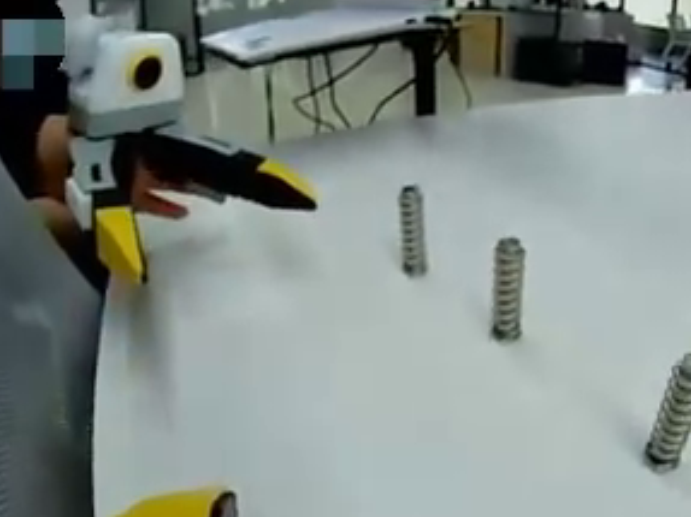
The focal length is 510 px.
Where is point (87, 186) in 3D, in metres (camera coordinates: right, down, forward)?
(-0.160, -0.044, 0.281)

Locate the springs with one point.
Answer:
(506,292)

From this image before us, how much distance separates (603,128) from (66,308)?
0.666 meters

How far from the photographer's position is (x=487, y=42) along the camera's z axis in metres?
4.567

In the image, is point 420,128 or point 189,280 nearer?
point 189,280

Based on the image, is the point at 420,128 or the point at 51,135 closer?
the point at 51,135

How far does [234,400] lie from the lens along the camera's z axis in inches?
9.95

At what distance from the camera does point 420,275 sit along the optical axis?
33.6 cm

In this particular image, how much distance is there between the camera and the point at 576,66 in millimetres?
4288

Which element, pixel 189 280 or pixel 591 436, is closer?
pixel 591 436

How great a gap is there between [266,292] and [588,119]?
57.7 centimetres

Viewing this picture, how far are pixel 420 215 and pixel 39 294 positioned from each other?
0.927 ft

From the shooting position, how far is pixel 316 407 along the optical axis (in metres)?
0.241

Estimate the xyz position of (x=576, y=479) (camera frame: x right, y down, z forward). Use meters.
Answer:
(0.090, 0.091, 0.177)

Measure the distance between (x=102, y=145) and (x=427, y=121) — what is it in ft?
1.634

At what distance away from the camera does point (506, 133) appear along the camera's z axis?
0.619m

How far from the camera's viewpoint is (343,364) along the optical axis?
0.266 m

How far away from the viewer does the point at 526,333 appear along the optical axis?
0.267 meters
